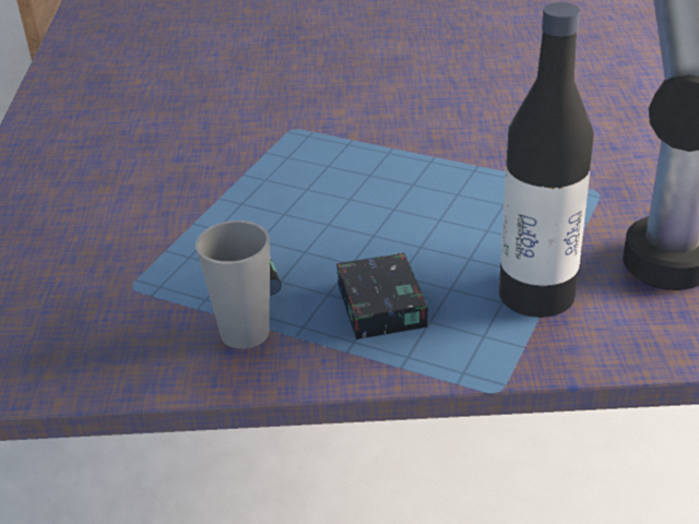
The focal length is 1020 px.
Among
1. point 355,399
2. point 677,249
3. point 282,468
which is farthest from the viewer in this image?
point 282,468

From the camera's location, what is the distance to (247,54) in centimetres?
149.9

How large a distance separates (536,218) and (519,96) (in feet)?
1.55

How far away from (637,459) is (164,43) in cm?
113.9

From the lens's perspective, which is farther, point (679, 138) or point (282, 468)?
point (282, 468)

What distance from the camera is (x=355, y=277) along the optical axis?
101.2 centimetres

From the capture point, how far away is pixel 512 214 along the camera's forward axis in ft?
3.10

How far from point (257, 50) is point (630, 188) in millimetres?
611

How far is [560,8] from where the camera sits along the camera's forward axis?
0.85 meters

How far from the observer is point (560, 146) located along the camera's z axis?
2.898ft

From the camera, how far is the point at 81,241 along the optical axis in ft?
3.71

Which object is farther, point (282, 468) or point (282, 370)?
point (282, 468)

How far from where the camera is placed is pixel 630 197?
115.8 centimetres

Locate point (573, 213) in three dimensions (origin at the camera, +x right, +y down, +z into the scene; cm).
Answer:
(20.5, -4.4, 93.0)

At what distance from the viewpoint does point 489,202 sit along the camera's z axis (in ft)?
3.81

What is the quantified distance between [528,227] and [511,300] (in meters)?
0.09

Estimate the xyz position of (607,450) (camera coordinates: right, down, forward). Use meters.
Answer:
(0.490, 0.357, 1.935)
